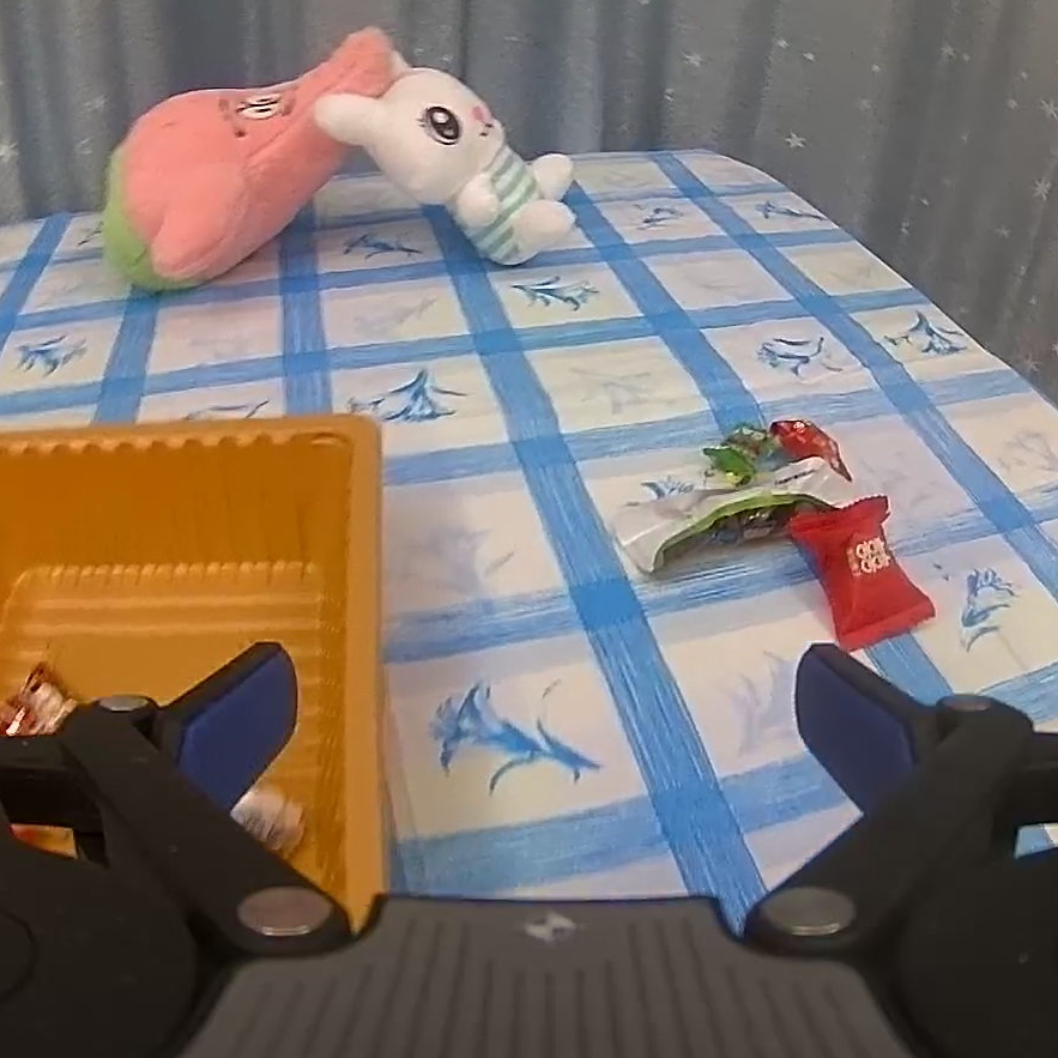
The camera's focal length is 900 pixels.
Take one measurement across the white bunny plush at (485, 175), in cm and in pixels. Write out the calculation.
Actual span: about 16.0 cm
Edge pixels: (383, 95), (565, 237)
Span in pixels = sqrt((565 - 383)^2 + (237 - 95)^2) = 231 px
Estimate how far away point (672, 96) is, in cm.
90.9
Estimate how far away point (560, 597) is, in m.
0.393
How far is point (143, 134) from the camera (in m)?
0.561
